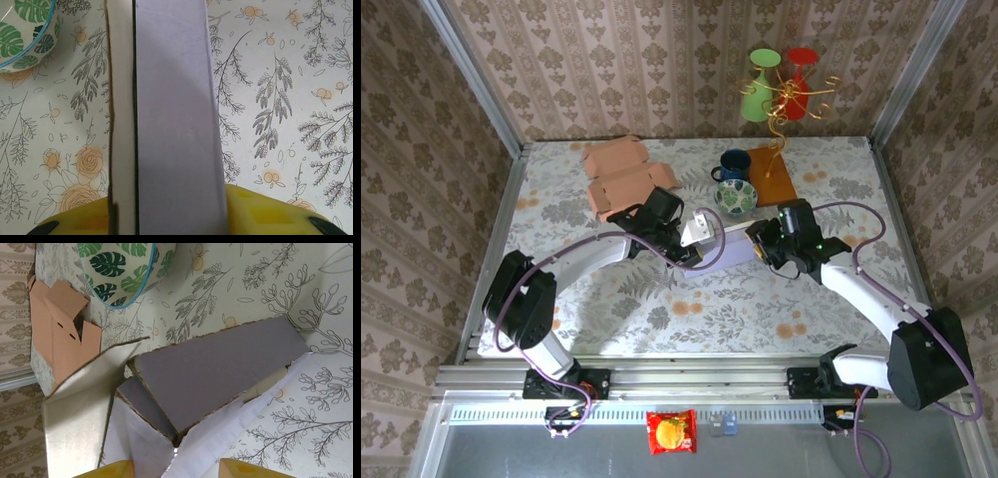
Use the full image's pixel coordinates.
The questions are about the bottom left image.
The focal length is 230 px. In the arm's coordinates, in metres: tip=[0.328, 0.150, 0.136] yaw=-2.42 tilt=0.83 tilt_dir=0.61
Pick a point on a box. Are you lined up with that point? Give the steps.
Box: pixel (220, 369)
Spot straight below the gripper: (177, 471)
Gap right in the image ≈ 0.000 m
Gap up in the image ≈ 0.037 m
Image right, in the arm's axes = (cos(yaw), sin(yaw)) = (cos(-2.42), sin(-2.42)) = (-0.751, -0.661)
Image up, in the arm's axes = (-sin(yaw), cos(yaw)) = (0.661, -0.751)
Move = gap right · image right + gap up · image up = 0.000 · (-0.751, -0.661) + 0.037 · (0.661, -0.751) = (0.024, -0.028) m
New position = tip + move = (0.328, 0.150) + (0.024, -0.028) = (0.352, 0.122) m
Distance to move = √(0.024² + (-0.028)²) = 0.037 m
Lined up (within 0.02 m)? 0.037 ≥ 0.02, so no
